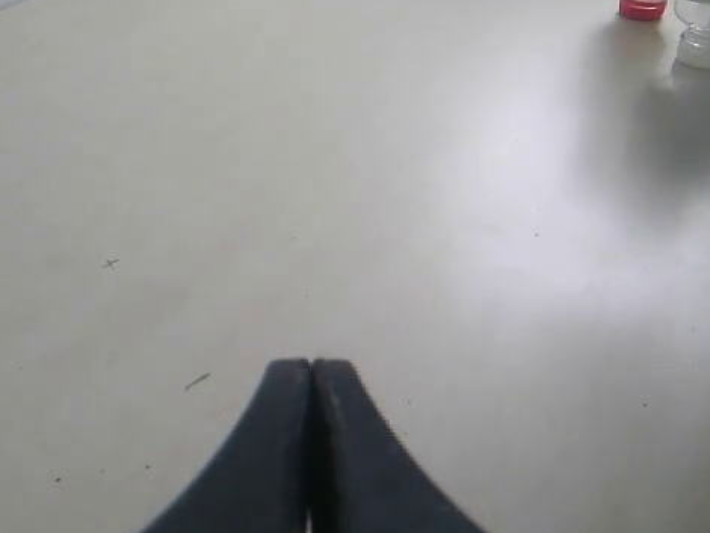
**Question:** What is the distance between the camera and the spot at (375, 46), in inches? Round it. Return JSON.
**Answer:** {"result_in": 25}

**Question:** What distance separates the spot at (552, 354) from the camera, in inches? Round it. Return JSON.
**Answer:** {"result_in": 14}

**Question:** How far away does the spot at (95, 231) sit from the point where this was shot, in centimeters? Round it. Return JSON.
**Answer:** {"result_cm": 43}

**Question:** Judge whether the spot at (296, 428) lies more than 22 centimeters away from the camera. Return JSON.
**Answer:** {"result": false}

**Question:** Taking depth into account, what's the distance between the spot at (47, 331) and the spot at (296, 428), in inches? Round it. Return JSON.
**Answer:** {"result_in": 12}

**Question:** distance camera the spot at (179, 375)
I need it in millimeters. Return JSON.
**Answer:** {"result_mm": 350}

